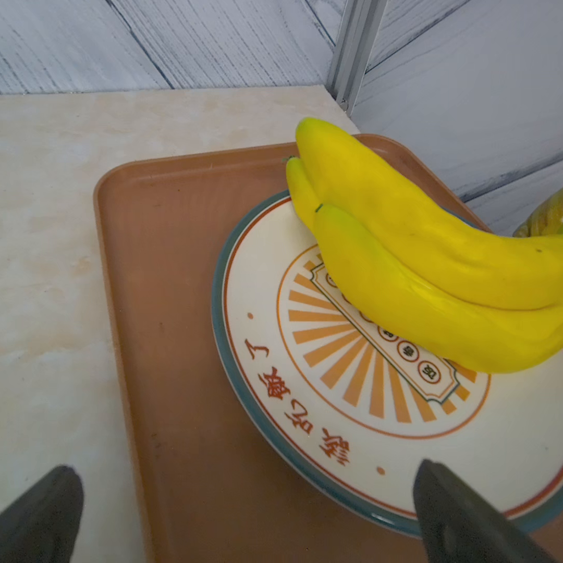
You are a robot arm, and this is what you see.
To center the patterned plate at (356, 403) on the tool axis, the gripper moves 48 mm to the right and 42 mm down.
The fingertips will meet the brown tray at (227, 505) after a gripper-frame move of 11 mm to the left, 59 mm down and 24 mm forward.
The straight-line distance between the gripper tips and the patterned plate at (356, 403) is 86 mm.
